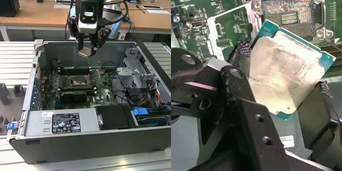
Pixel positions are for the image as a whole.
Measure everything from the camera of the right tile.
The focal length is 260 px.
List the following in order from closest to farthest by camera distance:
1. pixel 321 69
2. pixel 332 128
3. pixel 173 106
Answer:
pixel 173 106, pixel 332 128, pixel 321 69

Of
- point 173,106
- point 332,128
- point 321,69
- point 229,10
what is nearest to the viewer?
point 173,106

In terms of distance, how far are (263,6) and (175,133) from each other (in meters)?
0.18

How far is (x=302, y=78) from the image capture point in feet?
0.48

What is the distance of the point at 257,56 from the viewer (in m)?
0.14

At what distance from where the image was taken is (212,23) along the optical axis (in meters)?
0.27

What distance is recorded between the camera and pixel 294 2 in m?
0.30

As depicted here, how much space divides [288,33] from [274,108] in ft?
0.16

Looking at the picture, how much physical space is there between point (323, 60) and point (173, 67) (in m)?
0.08

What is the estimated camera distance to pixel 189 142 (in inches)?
11.69

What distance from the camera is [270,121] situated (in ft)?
0.29

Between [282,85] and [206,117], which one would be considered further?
[282,85]

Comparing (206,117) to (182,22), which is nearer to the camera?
(206,117)

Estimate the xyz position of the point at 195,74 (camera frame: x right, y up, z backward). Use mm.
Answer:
(-24, 4, -102)

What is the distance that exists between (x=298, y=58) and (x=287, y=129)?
16.4cm

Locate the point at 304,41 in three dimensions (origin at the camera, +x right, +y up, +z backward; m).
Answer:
(0.025, 0.024, -0.139)

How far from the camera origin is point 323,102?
135 millimetres

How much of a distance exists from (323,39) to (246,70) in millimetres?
213

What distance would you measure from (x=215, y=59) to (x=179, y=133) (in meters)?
0.21

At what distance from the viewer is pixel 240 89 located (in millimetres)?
104

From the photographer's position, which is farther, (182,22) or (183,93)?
(182,22)

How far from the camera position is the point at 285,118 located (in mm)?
164

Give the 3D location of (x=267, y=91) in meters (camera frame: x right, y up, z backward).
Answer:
(0.006, -0.003, -0.152)
